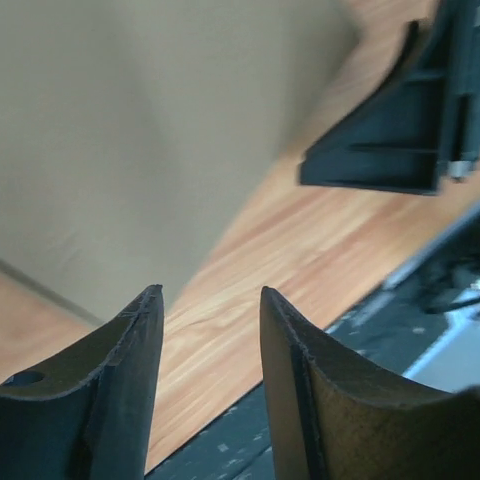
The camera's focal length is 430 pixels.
What's the lateral misalignment of the cardboard box blank relative to the jaws? Measure in cm. Answer in JSON. Positive means right.
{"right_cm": -8.9}
distance camera the cardboard box blank
Measure in cm. Answer in JSON.
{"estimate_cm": 27.6}
